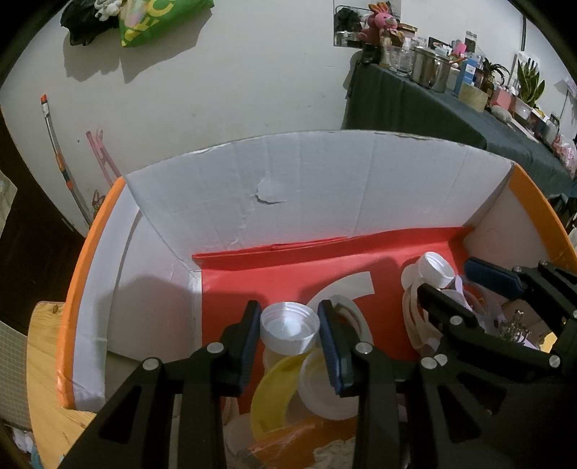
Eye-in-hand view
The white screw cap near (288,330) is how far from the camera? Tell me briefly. Its depth is about 4.3 inches.
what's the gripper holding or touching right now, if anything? it's holding a small round white cap between its fingers.
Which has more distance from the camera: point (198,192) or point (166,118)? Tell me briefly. That's point (166,118).
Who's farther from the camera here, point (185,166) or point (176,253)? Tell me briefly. Point (176,253) is further.
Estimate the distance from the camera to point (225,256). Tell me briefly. 6.1 inches, roughly.
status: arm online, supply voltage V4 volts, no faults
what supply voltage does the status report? V4 volts
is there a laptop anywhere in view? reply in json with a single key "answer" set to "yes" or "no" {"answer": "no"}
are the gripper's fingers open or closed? they're partly open, closed around a small object rather than fully shut.
